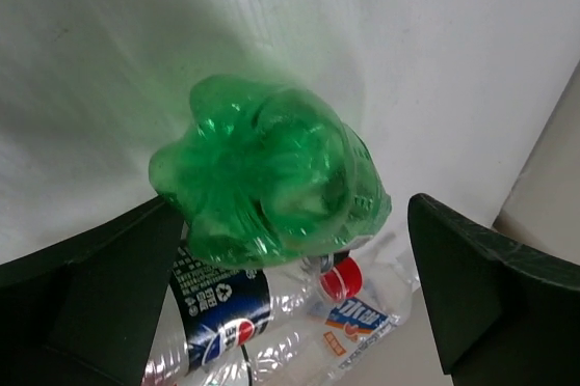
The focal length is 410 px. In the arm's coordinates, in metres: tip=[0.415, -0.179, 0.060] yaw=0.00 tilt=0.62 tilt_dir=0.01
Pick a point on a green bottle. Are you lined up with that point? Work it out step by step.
Green bottle: pixel (272, 183)
Going straight down, the gripper lands at: (293, 199)
Gap right in the image ≈ -0.013 m
Gap up in the image ≈ 0.035 m
Image right, in the arm's axes = (cos(yaw), sin(yaw)) = (cos(0.00), sin(0.00)) = (1.000, 0.000)
Image up, in the arm's axes = (-sin(yaw), cos(yaw)) = (0.000, 1.000)
Move = gap right · image right + gap up · image up = -0.013 · (1.000, 0.000) + 0.035 · (0.000, 1.000) = (-0.013, 0.035) m
Goal = tip + move = (0.415, -0.179) + (-0.013, 0.035) = (0.402, -0.144) m
Distance to move = √((-0.013)² + 0.035²) = 0.037 m
Lined up (within 0.02 m)? 0.037 ≥ 0.02, so no
